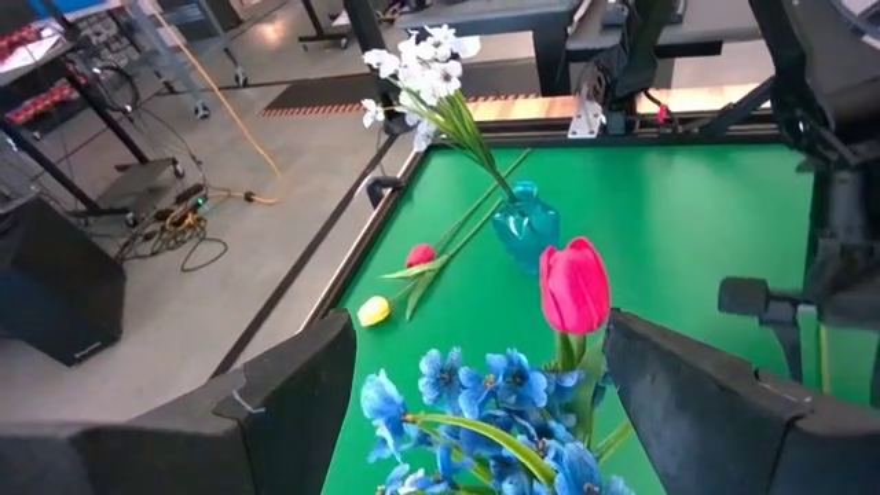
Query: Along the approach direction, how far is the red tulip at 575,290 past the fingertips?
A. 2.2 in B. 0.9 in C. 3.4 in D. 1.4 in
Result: C
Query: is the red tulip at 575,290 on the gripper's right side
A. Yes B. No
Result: A
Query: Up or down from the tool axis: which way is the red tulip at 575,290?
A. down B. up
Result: A
